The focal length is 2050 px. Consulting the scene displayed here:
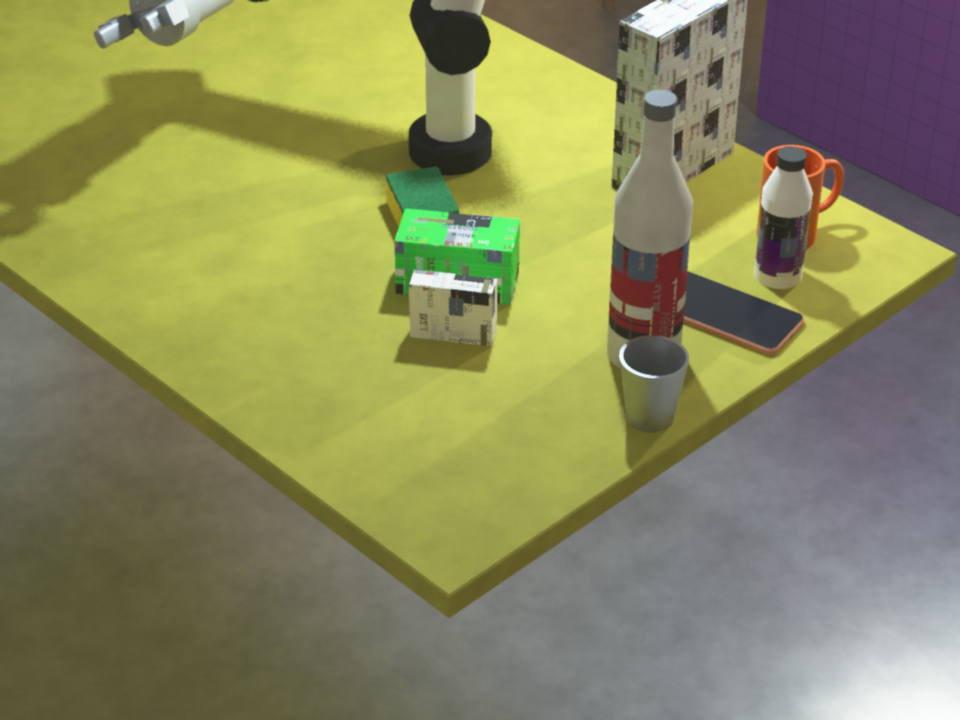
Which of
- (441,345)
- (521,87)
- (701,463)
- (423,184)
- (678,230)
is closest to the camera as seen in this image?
(678,230)

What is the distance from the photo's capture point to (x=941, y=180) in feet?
11.697

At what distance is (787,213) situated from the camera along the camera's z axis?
2.135 m

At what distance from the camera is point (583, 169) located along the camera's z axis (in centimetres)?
237.9

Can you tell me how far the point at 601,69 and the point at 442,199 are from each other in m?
1.772

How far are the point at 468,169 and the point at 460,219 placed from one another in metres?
0.203

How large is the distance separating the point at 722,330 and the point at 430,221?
12.92 inches

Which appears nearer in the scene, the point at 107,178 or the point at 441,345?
the point at 441,345

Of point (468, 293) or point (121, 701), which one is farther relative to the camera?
point (121, 701)

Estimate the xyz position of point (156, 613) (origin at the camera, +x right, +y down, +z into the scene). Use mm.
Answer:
(-442, 347, 2804)

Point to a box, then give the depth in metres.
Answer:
(458, 248), 2.135 metres

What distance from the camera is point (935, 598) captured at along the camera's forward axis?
2.833 metres

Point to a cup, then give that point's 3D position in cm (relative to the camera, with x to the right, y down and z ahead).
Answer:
[652,381], at (16.4, 2.0, 195.5)

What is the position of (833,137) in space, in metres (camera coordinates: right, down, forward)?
(0.639, -0.402, 3.709)

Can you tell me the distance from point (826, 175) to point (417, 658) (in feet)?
4.524

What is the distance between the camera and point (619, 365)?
208.5 cm

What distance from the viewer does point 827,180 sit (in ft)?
12.014

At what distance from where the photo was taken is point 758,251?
218.8 cm

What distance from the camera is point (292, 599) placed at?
2.827m
